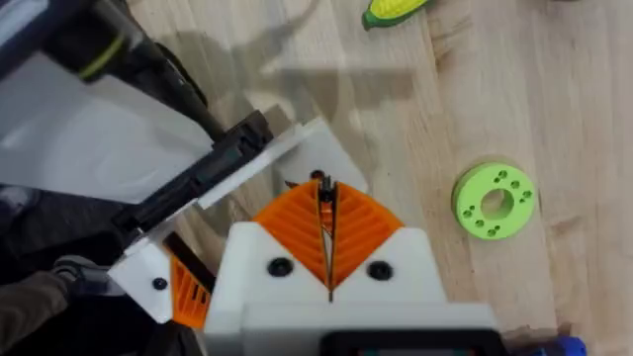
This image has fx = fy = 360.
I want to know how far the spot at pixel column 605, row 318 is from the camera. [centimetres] approx. 46.9 cm
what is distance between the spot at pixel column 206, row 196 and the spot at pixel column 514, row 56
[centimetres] approx. 35.2 cm
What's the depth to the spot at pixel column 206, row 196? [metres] approx. 0.208 m
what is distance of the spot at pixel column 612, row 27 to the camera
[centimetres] approx. 38.1 cm
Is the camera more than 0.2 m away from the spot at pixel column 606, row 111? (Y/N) Y
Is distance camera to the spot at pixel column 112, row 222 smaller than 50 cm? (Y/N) Y
